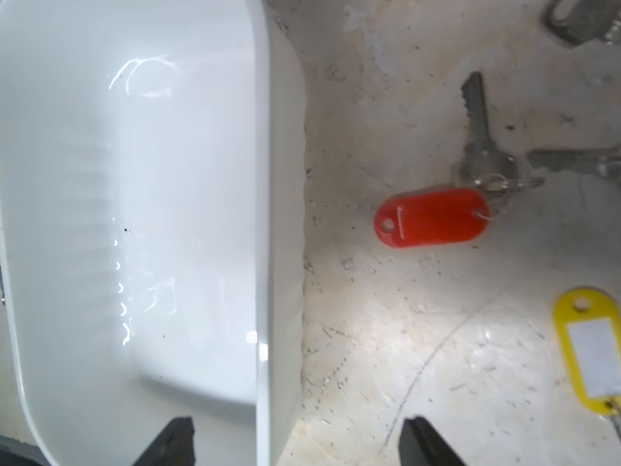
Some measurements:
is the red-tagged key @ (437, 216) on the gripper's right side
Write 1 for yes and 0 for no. 1
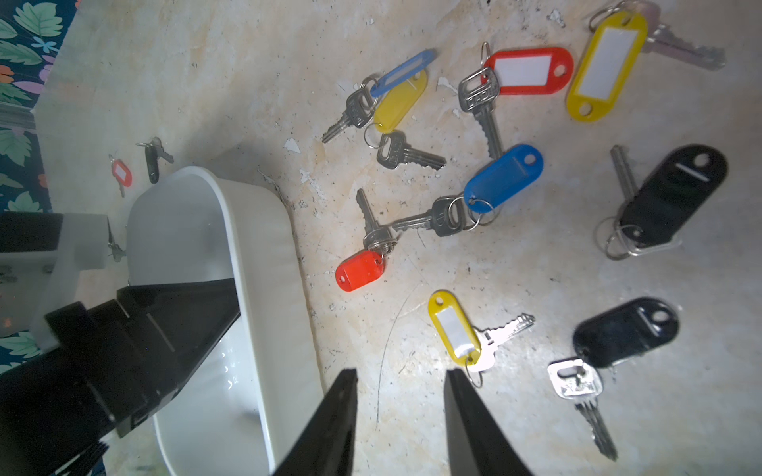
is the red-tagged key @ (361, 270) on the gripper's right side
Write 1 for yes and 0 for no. 0
